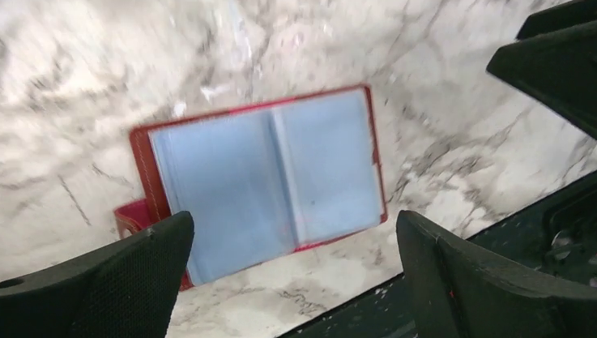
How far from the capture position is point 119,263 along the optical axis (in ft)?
0.303

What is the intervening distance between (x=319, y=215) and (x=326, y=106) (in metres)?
0.074

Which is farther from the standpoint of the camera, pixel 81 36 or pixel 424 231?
pixel 81 36

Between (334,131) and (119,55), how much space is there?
0.136 m

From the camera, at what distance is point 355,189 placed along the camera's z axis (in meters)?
0.249

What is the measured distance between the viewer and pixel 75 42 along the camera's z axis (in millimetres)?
192

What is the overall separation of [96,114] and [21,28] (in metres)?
0.052

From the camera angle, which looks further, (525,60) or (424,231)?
(525,60)

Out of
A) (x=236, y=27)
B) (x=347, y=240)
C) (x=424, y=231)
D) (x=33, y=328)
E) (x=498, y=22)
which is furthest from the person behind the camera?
(x=498, y=22)

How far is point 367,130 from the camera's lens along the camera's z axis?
24.4cm

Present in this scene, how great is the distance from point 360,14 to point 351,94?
0.058m

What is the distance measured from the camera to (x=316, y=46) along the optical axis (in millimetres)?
236

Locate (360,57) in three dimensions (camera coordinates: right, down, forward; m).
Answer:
(0.044, -0.079, 0.248)

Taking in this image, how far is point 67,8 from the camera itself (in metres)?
0.189

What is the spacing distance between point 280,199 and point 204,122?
6.8cm

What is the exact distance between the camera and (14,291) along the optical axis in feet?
0.219

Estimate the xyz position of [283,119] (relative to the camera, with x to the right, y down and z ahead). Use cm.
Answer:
(-1.0, -3.2, 22.7)

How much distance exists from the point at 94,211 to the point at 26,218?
32mm

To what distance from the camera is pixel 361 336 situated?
0.276m

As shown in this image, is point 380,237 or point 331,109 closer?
point 331,109

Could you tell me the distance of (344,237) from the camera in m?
0.258

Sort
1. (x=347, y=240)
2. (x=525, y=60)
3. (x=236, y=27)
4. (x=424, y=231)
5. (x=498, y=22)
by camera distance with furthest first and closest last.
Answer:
1. (x=498, y=22)
2. (x=347, y=240)
3. (x=236, y=27)
4. (x=525, y=60)
5. (x=424, y=231)

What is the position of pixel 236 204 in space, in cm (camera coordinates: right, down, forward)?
(-3.8, 2.2, 22.0)
